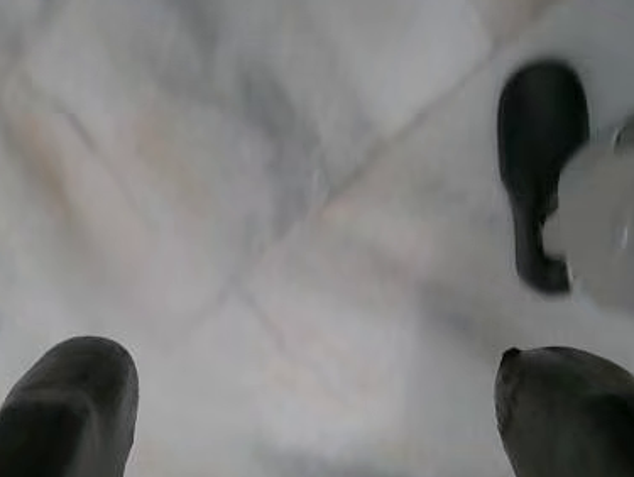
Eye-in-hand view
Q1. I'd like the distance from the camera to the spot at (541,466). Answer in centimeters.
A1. Approximately 9.0 centimeters.

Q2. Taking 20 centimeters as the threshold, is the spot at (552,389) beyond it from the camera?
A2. nope

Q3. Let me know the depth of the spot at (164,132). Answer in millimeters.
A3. 625 millimeters from the camera.

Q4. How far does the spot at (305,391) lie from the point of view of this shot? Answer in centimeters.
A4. 66.9 centimeters.

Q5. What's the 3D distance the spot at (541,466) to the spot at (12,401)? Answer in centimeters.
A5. approx 6.6 centimeters

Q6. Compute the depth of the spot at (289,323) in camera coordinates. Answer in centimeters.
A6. Roughly 65.5 centimeters.

